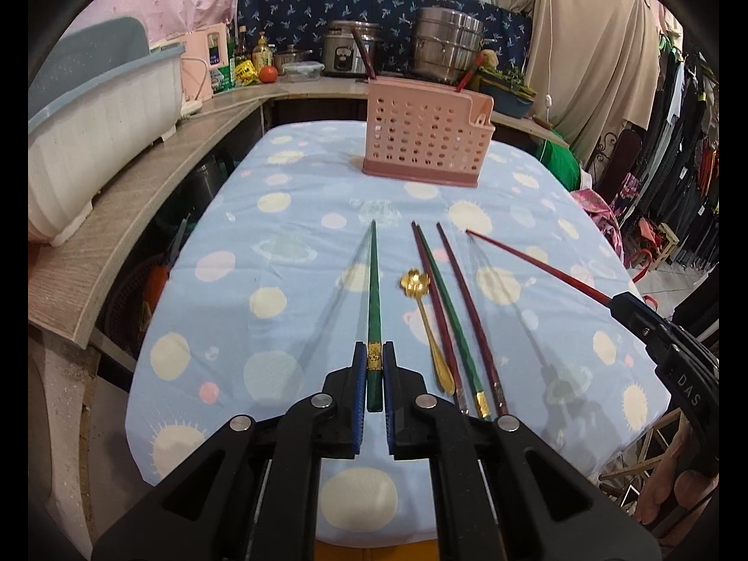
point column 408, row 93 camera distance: 27.9 centimeters
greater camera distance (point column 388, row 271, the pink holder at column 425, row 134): The pink holder at column 425, row 134
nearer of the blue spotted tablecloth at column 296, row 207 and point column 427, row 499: Point column 427, row 499
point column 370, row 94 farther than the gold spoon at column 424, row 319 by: 5.6 centimeters
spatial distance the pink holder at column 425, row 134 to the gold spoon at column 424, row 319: 25.4 centimeters
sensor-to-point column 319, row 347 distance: 20.7 centimeters
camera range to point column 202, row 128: 35.3 centimeters
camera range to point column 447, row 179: 38.0 centimeters
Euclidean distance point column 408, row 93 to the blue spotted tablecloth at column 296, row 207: 20.9 centimeters
